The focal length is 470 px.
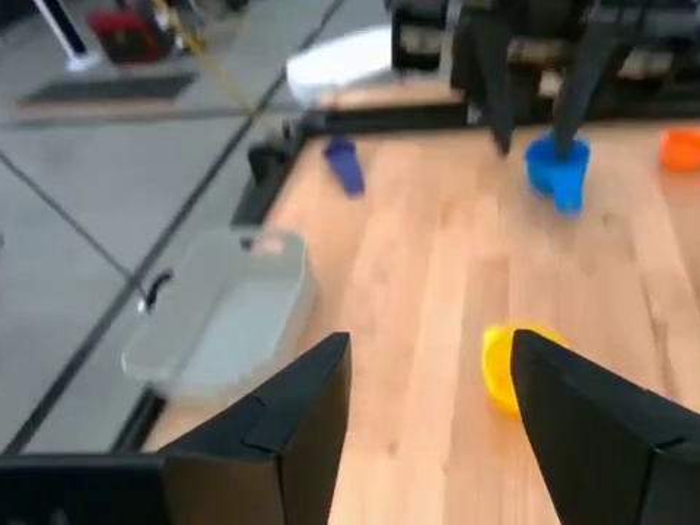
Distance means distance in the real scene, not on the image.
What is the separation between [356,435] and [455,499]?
10.7cm

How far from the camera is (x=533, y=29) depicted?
0.276m

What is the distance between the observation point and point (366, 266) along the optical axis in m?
0.593

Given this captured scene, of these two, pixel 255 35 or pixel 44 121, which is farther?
pixel 255 35

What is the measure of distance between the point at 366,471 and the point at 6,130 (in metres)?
3.924

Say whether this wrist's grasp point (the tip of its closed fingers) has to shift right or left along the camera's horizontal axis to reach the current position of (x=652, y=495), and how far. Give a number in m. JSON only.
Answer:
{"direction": "right", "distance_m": 0.016}

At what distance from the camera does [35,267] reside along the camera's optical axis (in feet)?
7.615

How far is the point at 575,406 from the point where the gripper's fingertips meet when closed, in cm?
3.9

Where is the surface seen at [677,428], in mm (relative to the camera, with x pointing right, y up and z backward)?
(42, -21, -56)

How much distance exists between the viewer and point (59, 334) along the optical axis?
1.960 m

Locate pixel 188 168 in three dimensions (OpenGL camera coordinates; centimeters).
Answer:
(-82.1, 48.3, -251.4)

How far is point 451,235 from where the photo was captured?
1.951 ft

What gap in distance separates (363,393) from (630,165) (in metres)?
0.472

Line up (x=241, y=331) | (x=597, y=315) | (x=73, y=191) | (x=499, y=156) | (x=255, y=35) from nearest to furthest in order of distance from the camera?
(x=597, y=315)
(x=241, y=331)
(x=499, y=156)
(x=73, y=191)
(x=255, y=35)

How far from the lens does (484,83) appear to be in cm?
27.6

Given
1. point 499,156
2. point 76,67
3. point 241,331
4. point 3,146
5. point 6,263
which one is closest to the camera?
point 241,331

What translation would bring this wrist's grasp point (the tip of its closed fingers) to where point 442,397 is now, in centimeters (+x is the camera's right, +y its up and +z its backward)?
(6.9, -10.9, -33.7)

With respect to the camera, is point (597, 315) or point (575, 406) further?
point (597, 315)

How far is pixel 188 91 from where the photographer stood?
321.6 centimetres

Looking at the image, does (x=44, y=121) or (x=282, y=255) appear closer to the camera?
(x=282, y=255)

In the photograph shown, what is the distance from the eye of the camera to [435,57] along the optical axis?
1.003 ft

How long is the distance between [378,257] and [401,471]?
270 millimetres

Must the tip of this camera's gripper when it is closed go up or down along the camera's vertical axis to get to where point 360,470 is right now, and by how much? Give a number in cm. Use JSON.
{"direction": "down", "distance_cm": 16.4}

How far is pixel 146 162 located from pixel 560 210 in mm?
2536

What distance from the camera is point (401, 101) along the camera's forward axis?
2.746 feet

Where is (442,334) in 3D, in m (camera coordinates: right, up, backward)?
(0.099, -0.077, -0.495)

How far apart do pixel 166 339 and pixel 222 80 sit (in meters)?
3.066
